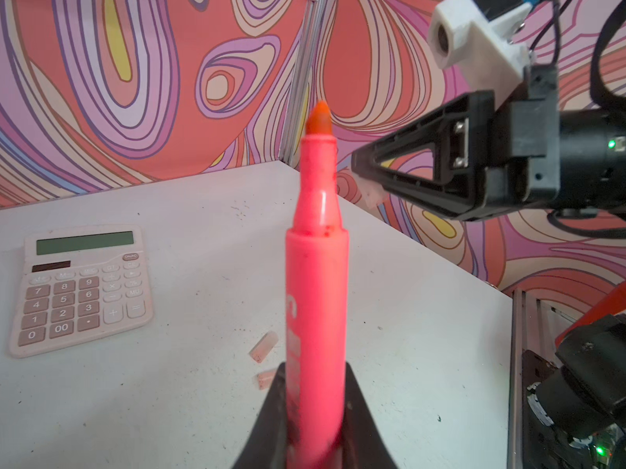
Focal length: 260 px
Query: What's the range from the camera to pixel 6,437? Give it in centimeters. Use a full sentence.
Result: The distance from the camera to pixel 6,437 is 21.2 cm.
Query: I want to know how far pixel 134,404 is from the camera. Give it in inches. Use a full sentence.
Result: Pixel 134,404 has a depth from the camera of 9.8 in.
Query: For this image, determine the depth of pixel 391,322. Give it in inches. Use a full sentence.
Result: Pixel 391,322 appears at a camera distance of 16.6 in.
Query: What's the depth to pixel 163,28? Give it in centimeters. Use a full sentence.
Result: Pixel 163,28 appears at a camera distance of 47.7 cm.
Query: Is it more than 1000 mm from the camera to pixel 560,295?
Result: no
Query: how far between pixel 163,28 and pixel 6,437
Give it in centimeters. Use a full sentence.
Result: The distance of pixel 163,28 from pixel 6,437 is about 57.4 cm.
